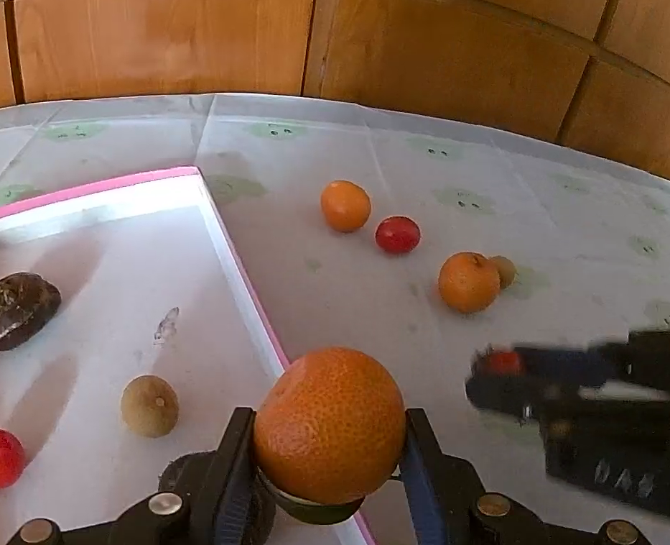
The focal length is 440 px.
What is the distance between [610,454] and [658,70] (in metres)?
0.717

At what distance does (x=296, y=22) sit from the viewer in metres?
0.455

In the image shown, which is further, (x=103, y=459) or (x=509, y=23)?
(x=509, y=23)

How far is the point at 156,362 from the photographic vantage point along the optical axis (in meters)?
0.209

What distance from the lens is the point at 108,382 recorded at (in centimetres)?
19.5

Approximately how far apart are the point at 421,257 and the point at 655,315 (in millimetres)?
243

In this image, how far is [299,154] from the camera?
0.392 m

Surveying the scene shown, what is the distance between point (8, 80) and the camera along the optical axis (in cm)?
41.6

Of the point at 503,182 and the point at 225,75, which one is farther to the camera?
the point at 225,75

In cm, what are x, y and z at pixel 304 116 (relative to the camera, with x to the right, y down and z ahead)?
(-3.3, -17.1, 46.1)

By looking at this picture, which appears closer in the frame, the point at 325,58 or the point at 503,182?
the point at 503,182

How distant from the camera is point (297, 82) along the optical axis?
0.508 meters

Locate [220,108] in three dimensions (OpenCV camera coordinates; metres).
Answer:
(-0.123, -0.179, 0.447)

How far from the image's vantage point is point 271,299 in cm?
25.8

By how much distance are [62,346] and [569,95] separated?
0.677 m

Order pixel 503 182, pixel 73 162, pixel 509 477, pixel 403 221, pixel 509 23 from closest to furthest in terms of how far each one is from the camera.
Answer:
pixel 509 477
pixel 403 221
pixel 73 162
pixel 503 182
pixel 509 23

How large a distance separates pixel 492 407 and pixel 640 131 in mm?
690

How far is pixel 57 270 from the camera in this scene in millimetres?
241

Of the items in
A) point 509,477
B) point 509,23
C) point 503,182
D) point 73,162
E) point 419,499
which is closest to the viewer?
point 419,499

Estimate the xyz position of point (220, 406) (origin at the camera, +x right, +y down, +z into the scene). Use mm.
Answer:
(-54, 63, 198)

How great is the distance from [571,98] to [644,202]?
0.186 m

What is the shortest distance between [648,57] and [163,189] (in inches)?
27.81

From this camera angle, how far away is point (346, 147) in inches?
16.58
